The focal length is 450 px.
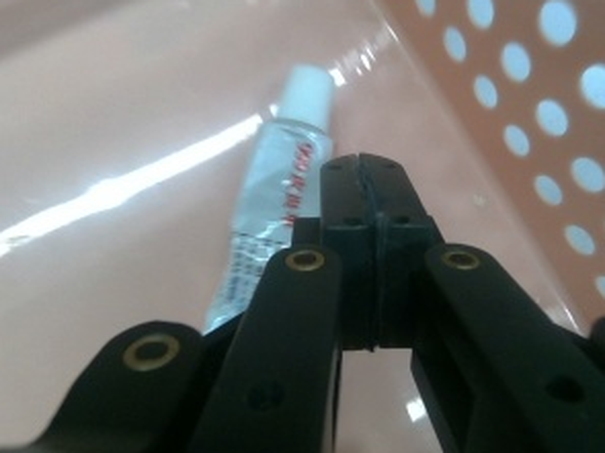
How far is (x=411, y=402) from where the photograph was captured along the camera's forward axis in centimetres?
12.6

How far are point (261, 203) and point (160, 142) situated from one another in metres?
0.040

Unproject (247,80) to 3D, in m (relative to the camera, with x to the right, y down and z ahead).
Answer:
(-0.017, -0.044, 0.137)

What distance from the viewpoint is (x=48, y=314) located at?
0.129m

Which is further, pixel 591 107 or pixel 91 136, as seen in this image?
pixel 91 136

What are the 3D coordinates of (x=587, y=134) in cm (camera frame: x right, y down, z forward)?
(6.2, -2.0, 9.2)

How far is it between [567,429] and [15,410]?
0.448 ft

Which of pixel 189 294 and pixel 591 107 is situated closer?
pixel 591 107

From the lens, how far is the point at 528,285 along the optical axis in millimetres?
129

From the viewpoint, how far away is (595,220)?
0.102 metres

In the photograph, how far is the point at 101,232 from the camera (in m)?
0.132

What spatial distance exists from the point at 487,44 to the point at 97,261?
0.120m

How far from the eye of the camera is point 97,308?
0.425ft

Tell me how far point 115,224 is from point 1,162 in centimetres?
3.8

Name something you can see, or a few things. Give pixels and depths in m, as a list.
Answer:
- white cap (306, 97): 0.130 m

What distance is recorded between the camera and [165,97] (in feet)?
0.446

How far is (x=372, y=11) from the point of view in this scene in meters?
0.138
